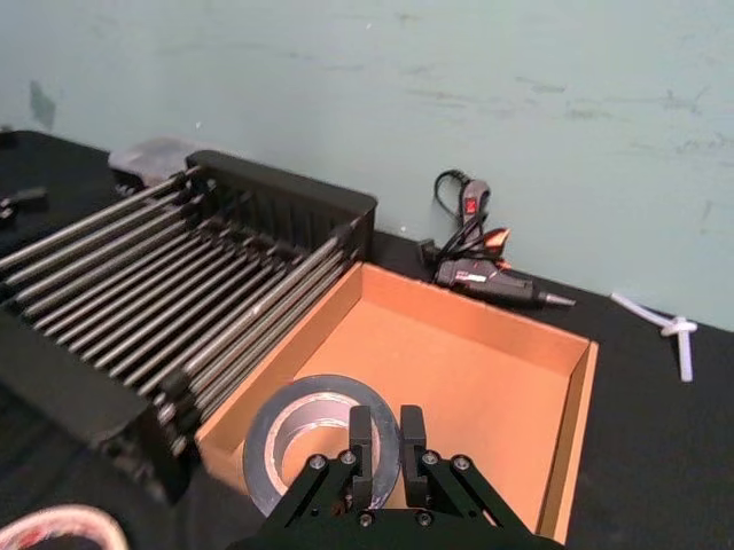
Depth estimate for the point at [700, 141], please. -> about 32.9 centimeters
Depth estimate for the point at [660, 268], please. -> about 39.5 centimeters
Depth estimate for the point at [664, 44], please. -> about 30.9 centimeters
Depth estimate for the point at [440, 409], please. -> about 32.7 centimeters
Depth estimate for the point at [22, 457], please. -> about 29.0 centimeters
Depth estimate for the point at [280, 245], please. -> about 45.5 centimeters
